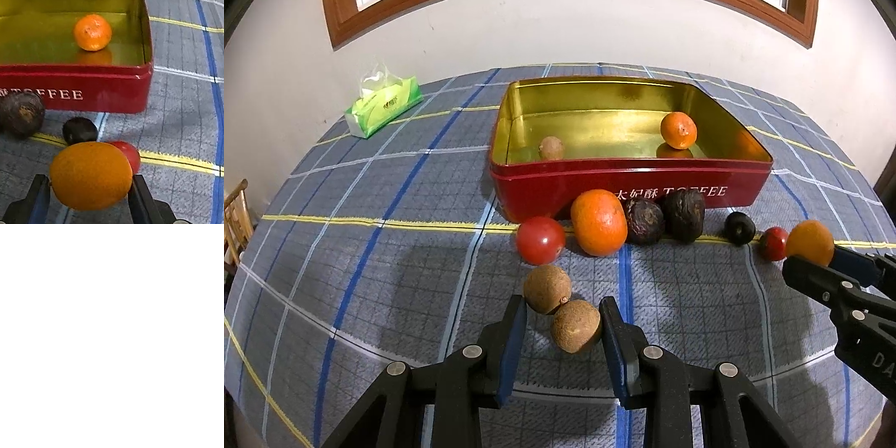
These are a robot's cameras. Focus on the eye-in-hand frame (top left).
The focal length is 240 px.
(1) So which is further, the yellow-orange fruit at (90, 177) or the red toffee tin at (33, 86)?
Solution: the red toffee tin
